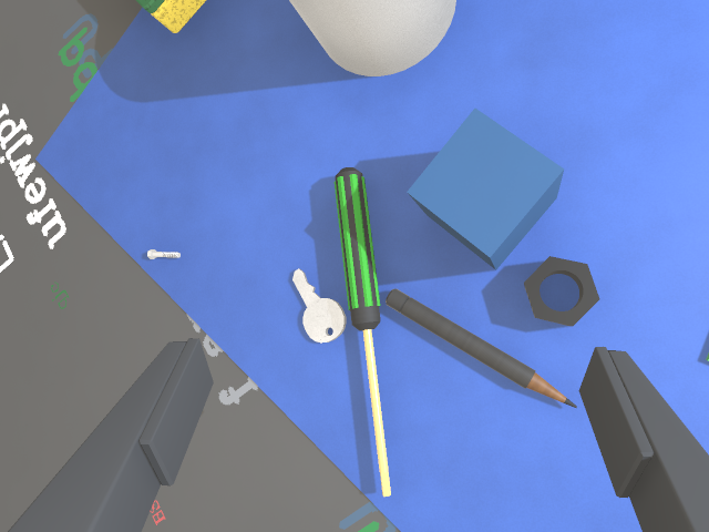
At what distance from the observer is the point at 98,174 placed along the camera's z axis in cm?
29.7

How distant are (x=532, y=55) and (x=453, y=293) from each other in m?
0.115

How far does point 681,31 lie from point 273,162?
19.7 cm

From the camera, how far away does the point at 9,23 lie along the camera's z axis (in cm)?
33.9

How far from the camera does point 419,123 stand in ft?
0.769

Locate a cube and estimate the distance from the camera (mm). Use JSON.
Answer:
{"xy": [487, 187], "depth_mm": 178}

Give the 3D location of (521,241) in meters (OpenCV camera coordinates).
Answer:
(0.074, -0.011, 0.212)

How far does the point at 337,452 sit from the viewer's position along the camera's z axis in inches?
8.98

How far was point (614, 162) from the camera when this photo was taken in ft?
0.664

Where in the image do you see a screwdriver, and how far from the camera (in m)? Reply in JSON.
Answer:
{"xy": [361, 287], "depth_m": 0.220}

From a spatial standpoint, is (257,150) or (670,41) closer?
(670,41)

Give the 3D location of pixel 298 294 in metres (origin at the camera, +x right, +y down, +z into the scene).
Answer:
(-0.027, 0.014, 0.245)

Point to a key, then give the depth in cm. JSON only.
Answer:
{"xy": [319, 311], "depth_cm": 23.7}

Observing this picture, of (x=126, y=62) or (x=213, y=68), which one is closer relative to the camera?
(x=213, y=68)

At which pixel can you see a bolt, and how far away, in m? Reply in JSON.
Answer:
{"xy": [162, 254], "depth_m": 0.270}

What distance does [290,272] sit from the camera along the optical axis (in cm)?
24.8

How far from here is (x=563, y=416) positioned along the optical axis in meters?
0.198

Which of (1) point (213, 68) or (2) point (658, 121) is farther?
(1) point (213, 68)

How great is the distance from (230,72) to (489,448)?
0.768 ft

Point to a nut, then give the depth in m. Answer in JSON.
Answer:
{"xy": [573, 273], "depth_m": 0.190}

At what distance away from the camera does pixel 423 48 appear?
0.230 metres

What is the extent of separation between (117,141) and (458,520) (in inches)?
10.71

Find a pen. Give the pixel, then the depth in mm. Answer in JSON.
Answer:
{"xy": [473, 345], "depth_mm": 205}
